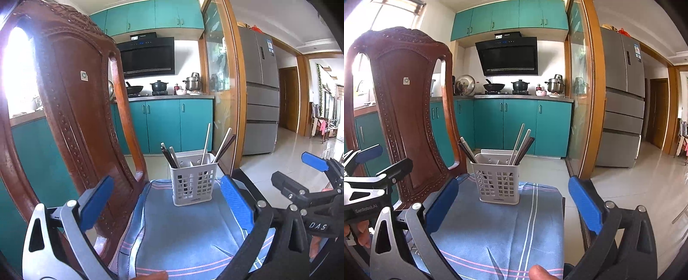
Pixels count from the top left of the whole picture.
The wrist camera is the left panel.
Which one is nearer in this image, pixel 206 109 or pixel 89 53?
pixel 89 53

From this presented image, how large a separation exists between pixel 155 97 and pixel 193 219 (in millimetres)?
1427

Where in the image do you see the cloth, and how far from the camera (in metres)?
(185, 237), 0.271 metres

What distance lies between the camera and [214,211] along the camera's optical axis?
344mm

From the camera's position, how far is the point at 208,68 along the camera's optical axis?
1.61 metres

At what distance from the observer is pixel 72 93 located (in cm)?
17.3

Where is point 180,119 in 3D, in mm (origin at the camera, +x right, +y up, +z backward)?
(169, 231, -1622)

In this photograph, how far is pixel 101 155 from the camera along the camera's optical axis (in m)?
0.24

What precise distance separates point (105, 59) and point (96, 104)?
0.492 ft

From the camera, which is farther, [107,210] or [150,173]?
[150,173]

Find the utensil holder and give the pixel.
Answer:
(191,180)

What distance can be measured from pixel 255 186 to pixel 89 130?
1333mm

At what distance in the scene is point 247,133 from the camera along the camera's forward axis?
146.9 cm

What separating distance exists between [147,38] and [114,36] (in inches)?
19.57

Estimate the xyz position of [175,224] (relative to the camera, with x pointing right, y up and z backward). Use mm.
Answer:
(25, -245, -318)

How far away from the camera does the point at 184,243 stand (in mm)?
254

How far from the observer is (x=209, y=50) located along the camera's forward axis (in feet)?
4.71

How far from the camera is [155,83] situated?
5.641 ft

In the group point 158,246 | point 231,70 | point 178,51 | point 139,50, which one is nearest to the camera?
point 158,246
